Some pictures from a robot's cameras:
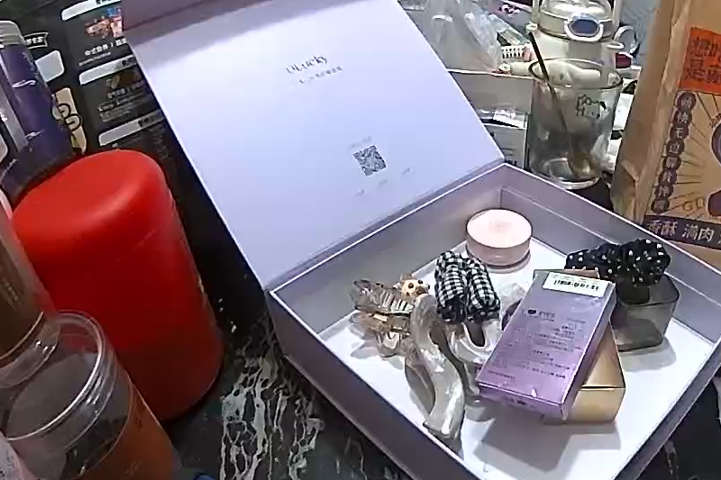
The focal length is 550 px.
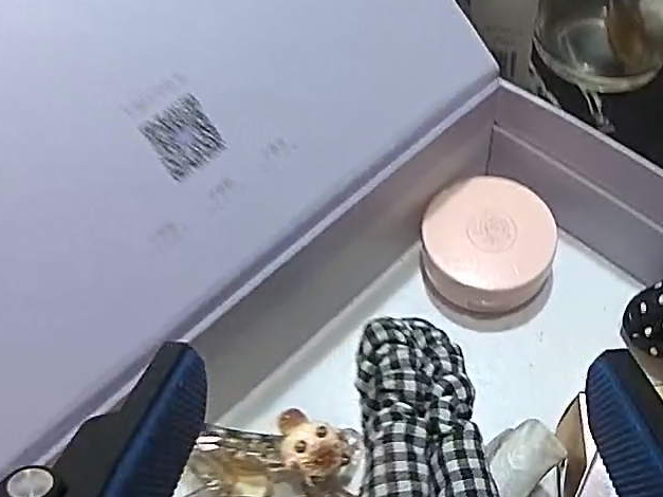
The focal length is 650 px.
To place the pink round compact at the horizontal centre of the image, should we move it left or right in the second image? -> left
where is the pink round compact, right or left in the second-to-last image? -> right
